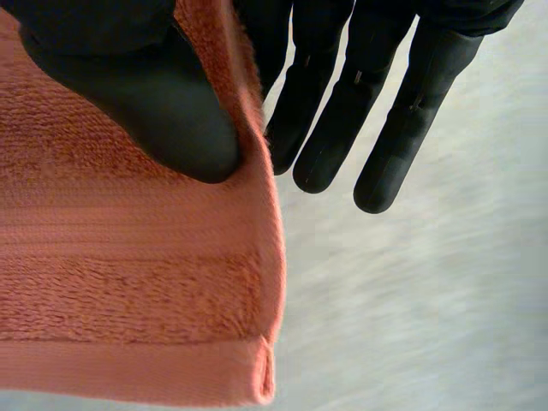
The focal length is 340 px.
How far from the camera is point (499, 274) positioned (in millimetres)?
837

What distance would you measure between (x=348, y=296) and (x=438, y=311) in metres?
0.259

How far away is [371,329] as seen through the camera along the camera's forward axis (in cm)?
72.6

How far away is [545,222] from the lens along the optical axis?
2.835 ft

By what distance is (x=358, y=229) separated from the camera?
2.230 ft

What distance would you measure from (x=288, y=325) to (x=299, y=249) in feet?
0.500

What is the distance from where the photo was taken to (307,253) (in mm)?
648

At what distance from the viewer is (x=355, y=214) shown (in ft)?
2.209

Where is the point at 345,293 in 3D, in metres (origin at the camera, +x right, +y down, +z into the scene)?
(0.152, 0.185, 0.690)

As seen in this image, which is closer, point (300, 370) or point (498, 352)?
point (300, 370)

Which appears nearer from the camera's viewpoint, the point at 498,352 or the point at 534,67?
the point at 534,67

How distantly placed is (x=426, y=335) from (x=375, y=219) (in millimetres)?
329

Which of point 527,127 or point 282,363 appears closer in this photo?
point 282,363

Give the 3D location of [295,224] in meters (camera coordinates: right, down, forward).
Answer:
(0.046, 0.041, 0.630)

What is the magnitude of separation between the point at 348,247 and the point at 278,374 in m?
0.287

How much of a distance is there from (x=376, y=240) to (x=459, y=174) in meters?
0.248

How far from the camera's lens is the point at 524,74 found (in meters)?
0.735

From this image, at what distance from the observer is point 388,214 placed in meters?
0.699

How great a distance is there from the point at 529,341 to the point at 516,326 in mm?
80

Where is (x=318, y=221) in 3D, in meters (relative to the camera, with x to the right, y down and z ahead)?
(0.091, 0.035, 0.647)

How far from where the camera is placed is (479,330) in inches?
33.21
